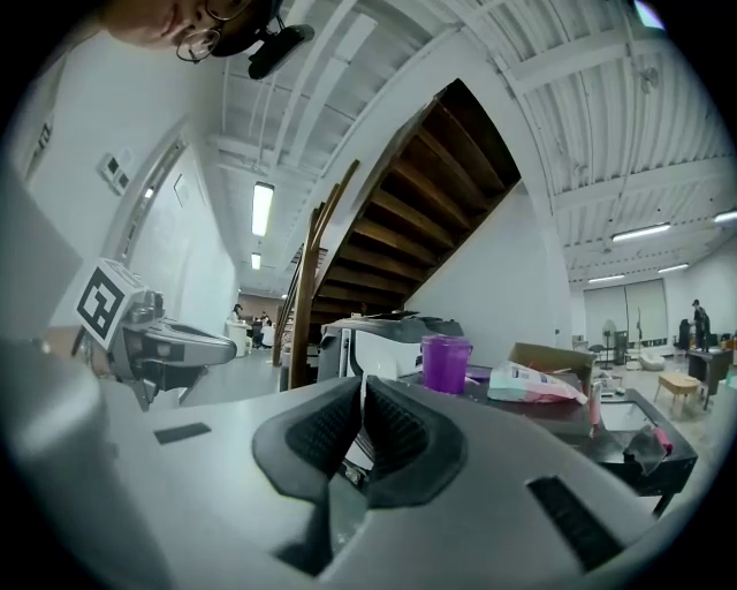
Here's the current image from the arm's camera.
Is the spot at pixel (291, 214) less than 4.9 metres from the camera? Answer: yep
Tell me the distance from the viewpoint to the spot at pixel (362, 206). Answer: about 1.23 metres
What distance is the spot at pixel (318, 330) from the camera at? Answer: about 2.06 metres
Work out how far the spot at pixel (248, 195) is from the camera's viewpoint. Answer: about 1.90 metres
which of the spot at pixel (460, 218) and the spot at pixel (328, 234) does the camera see from farther away Answer: the spot at pixel (328, 234)
How far back from the lens is the spot at pixel (471, 224)? Answer: about 1.71 metres
